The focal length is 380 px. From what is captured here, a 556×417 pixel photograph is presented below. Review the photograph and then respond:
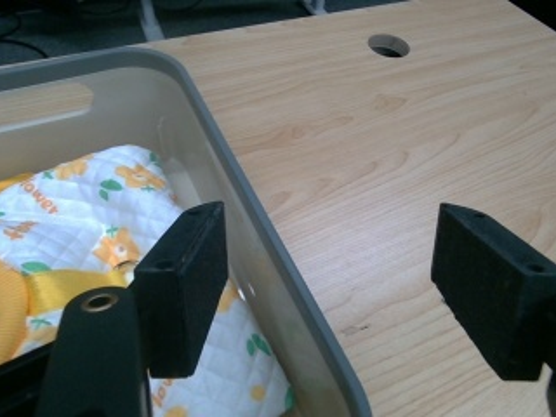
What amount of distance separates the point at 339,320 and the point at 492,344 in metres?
0.166

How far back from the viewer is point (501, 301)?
73 millimetres

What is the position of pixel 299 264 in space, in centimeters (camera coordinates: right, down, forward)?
(1.5, 3.9, 25.8)

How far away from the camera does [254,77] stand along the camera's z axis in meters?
0.374

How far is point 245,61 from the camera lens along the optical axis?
1.272ft

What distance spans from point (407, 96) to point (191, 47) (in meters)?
0.227

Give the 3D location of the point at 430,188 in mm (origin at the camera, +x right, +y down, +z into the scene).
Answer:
(126, -17, 306)

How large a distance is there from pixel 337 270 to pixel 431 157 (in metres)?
0.148

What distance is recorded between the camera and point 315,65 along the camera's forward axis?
39.5cm

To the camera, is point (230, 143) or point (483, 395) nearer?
point (483, 395)

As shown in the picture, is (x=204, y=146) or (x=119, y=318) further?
(x=204, y=146)

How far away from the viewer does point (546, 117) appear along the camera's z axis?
1.230 feet

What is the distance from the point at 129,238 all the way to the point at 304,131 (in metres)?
0.179

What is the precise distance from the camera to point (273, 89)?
0.366 metres

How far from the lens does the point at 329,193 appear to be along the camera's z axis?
11.65 inches

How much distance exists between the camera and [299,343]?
0.556ft

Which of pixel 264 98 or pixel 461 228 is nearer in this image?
pixel 461 228

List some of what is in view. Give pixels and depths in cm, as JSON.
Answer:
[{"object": "white quilted cloth", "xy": [58, 216], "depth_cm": 22.9}]
